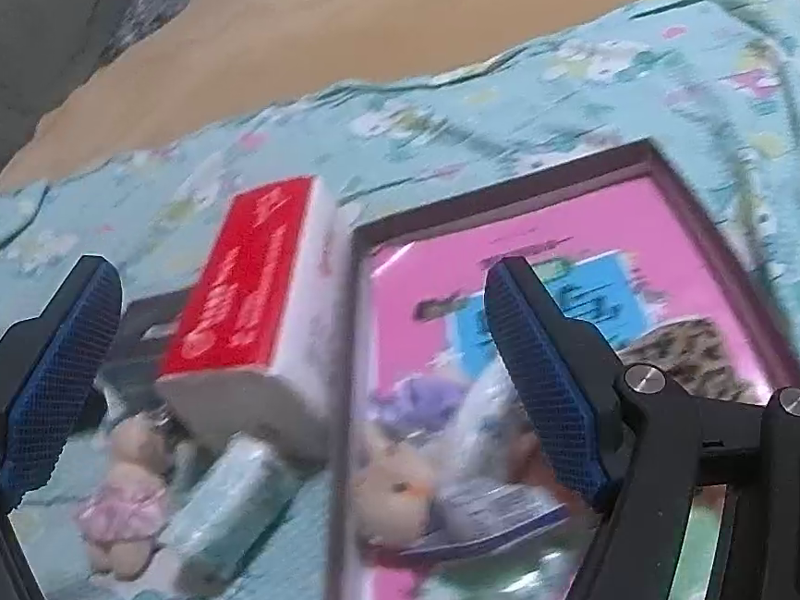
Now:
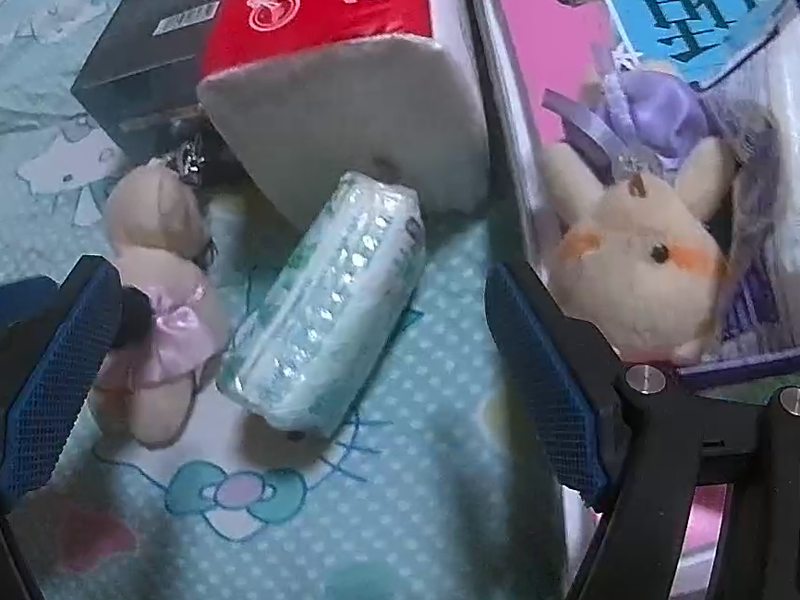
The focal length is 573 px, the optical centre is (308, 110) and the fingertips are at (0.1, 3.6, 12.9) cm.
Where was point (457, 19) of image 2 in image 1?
[305, 351]
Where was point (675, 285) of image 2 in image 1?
[407, 504]
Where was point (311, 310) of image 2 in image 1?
[206, 502]
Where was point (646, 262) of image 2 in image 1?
[390, 492]
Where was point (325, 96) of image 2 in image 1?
[222, 393]
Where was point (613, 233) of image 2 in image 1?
[373, 477]
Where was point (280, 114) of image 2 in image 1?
[200, 400]
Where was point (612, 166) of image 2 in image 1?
[398, 435]
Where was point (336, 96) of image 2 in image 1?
[228, 394]
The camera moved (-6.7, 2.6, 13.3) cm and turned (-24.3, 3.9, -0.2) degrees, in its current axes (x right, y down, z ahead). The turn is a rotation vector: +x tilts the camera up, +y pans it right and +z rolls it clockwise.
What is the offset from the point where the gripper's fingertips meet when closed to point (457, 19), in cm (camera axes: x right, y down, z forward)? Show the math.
Same point in image 1: (305, 351)
Lens distortion: small
Corrected for the turn = (305, 351) rotated by (24.3, -3.9, 0.2) degrees = (267, 95)
Parallax in x = 267 - 457 = -190 px
Pixels from centre = 267 - 308 = -41 px
Depth = (focal length * move right - pixels from centre * move ahead) / parallax = (573 * (-6.7) - (-41) * 13.3) / (-190) = (-3839.1 - (-545.3)) / (-190) = -3293.8 / (-190) = 17.3 cm
Right of the camera ≈ 4.7 cm
Down from the camera ≈ -2.9 cm
Offset = (right, down, depth) - fingertips = (4.7, -2.9, 17.3) - (0.1, 3.6, 12.9) = (4.6, -6.5, 4.4) cm
Is that point where the fingertips would close? no
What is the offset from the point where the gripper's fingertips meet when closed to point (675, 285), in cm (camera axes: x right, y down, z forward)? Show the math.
Same point in image 1: (407, 504)
Lens distortion: too large to triangulate
Depth ≈ 11.3 cm
Right of the camera ≈ 8.9 cm
Down from the camera ≈ 4.2 cm
Offset = (right, down, depth) - fingertips = (8.9, 4.2, 11.3) - (0.1, 3.6, 12.9) = (8.8, 0.6, -1.6) cm
Is that point where the fingertips would close? no
